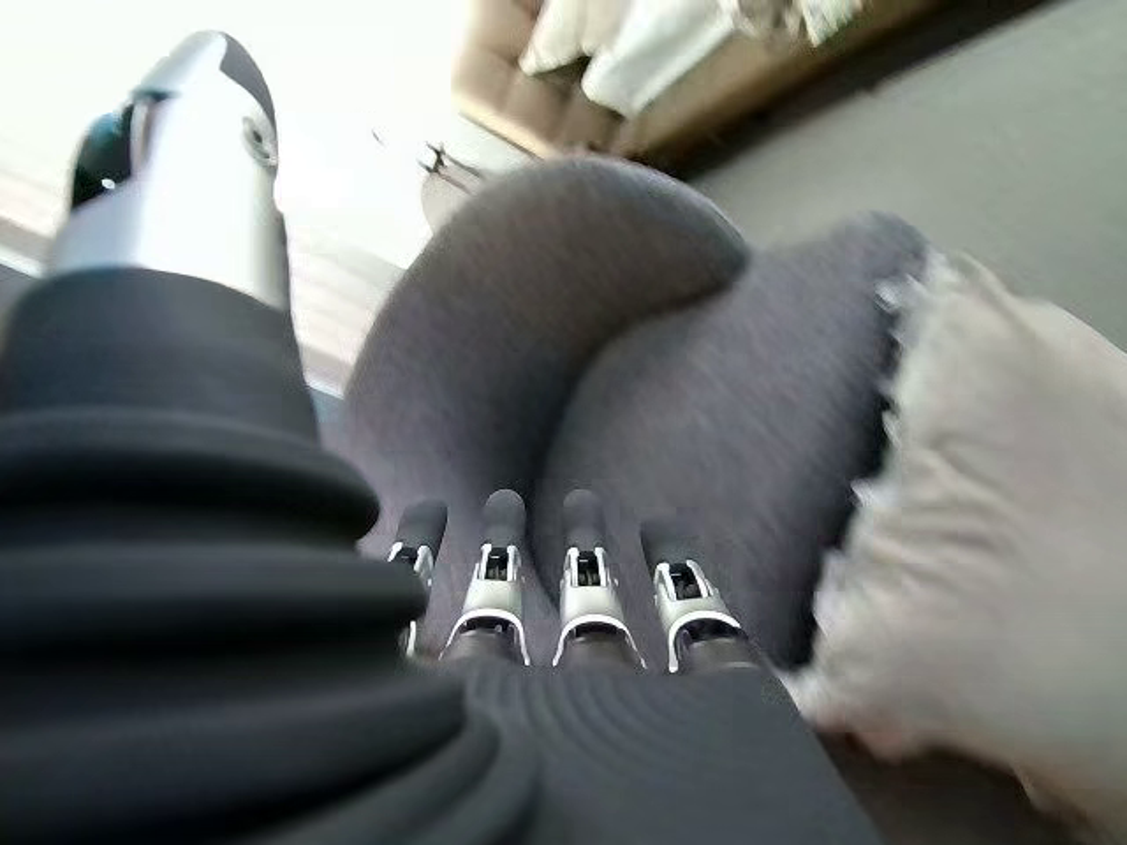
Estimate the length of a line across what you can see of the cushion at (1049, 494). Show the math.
True size ≈ 33.9 cm
Edge pixels: (959, 750), (1104, 340)
Apparent size = √((1104 − 959)² + (750 − 340)²) = 435 px
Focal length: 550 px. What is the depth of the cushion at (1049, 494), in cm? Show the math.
Depth = focal length × true size / apparent size = 550 × 33.9 / 435 = 42.9 cm
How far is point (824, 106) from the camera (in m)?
1.384
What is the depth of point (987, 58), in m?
1.016
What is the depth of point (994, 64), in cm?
99.7
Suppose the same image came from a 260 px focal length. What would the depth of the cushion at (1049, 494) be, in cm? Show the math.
Depth = focal length × true size / apparent size = 260 × 33.9 / 435 = 20.3 cm
